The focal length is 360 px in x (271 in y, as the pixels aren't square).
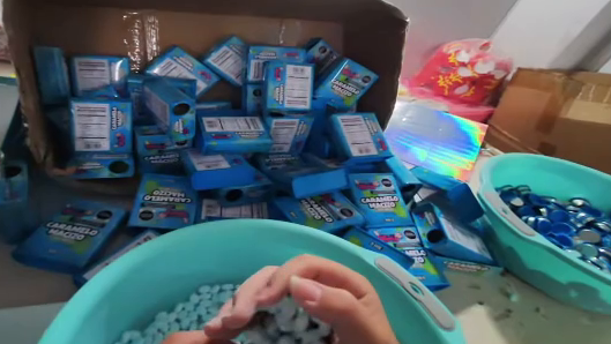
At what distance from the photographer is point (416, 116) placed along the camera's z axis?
0.910 m

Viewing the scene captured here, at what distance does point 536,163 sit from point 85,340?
0.698 meters

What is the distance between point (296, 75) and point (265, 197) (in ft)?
0.814

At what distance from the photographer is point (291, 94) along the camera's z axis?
1.803 feet

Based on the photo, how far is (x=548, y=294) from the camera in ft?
1.783

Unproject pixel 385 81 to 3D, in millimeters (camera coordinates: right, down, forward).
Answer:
(127, -194, 582)

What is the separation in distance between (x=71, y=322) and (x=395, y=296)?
0.856 ft

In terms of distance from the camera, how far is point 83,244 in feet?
1.291

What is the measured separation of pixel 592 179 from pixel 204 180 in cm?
62.3

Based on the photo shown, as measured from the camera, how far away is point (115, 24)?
0.472 meters

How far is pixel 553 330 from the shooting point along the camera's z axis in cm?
50.7

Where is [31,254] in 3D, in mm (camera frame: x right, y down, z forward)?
(-286, 113, 371)

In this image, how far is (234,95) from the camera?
601 millimetres

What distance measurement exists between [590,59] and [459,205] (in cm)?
160.9

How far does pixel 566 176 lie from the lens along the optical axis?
677mm

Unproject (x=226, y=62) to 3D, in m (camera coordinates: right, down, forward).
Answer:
(-0.130, -0.240, 0.560)

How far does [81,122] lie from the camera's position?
1.426ft
